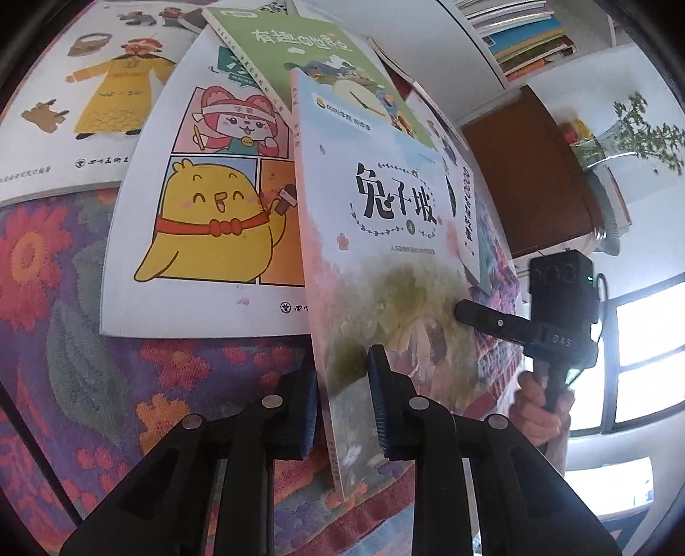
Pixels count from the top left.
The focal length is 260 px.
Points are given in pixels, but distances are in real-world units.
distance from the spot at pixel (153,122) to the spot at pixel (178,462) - 13.0 cm
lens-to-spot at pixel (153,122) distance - 7.8 cm
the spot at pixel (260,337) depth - 10.2 cm
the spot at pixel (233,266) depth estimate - 9.6 cm
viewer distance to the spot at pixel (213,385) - 8.5 cm
